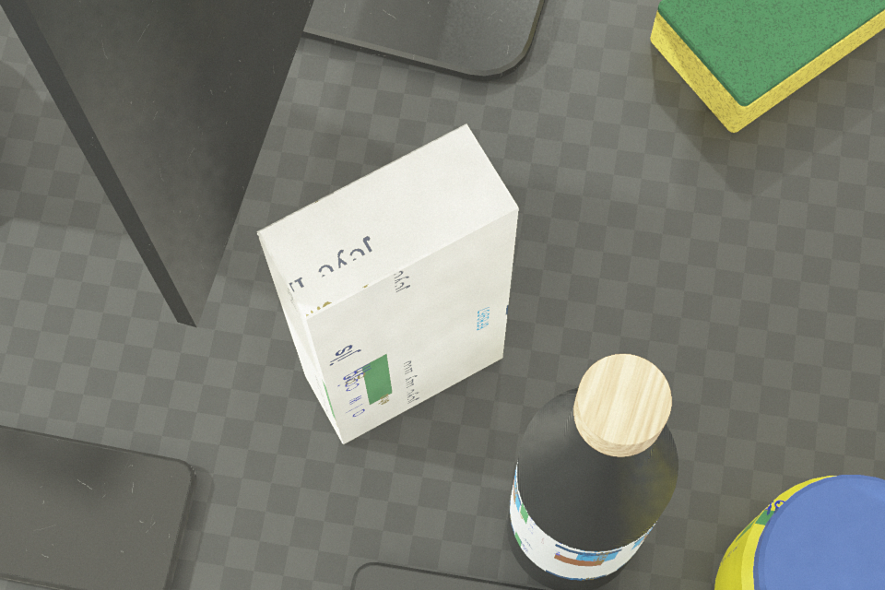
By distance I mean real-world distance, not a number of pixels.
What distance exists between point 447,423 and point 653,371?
0.24m

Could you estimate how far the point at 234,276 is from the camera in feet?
2.47

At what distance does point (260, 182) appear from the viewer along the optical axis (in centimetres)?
76.8

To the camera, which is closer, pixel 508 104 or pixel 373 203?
pixel 373 203

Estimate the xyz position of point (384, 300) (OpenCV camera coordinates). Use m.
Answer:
(-0.021, 0.002, 0.569)

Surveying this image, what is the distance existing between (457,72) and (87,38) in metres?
0.39

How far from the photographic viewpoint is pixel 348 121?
0.78m

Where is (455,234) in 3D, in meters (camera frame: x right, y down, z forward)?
(0.005, -0.022, 0.552)

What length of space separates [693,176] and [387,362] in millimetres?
212

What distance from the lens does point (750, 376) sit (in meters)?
0.73

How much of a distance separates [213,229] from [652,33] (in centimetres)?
29.6

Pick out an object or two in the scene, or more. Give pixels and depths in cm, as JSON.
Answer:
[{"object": "bottle", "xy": [593, 476], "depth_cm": 53.6}]

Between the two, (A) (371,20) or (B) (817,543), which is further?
(A) (371,20)

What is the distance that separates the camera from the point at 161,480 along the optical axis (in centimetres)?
71.2

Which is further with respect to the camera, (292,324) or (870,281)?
(870,281)

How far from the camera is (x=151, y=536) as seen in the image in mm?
704

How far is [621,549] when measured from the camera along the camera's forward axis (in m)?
0.60

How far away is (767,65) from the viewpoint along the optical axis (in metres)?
0.75
